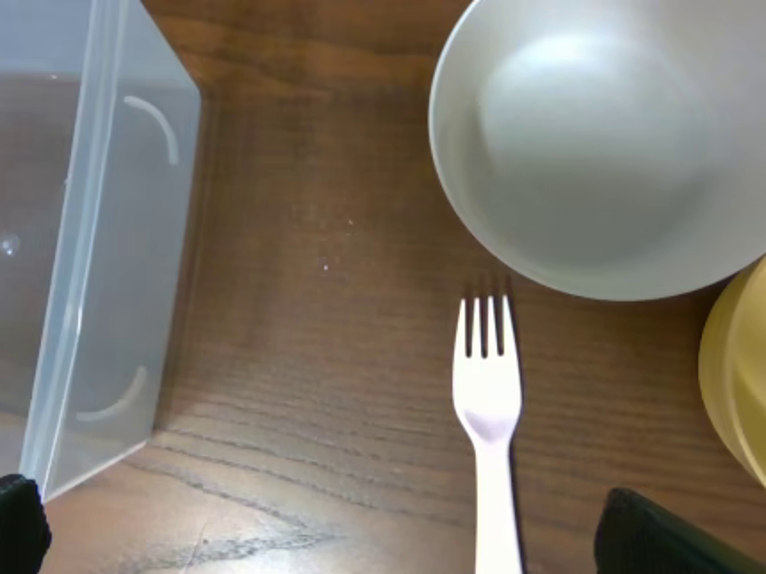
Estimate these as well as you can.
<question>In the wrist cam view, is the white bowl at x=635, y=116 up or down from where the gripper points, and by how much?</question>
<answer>up by 5 centimeters</answer>
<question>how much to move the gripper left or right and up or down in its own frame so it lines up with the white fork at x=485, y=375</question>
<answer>right by 7 centimeters, down by 4 centimeters</answer>
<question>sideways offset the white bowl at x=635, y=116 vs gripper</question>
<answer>right by 12 centimeters</answer>
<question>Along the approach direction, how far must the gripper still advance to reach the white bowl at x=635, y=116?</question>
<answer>16 centimeters</answer>
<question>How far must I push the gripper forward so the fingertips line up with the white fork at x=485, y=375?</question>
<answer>12 centimeters</answer>
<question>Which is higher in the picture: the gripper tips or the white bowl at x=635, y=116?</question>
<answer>the white bowl at x=635, y=116</answer>
